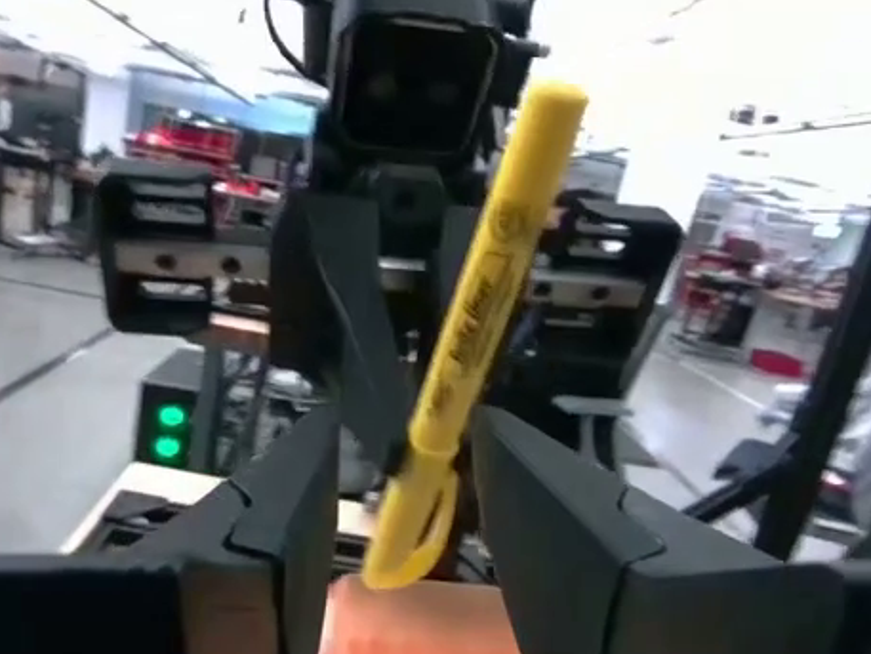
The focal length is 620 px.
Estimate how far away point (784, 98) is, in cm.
449.1
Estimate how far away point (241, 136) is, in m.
5.23
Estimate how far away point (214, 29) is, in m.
5.11
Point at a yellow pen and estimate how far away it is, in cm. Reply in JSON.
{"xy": [422, 489], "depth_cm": 13.9}
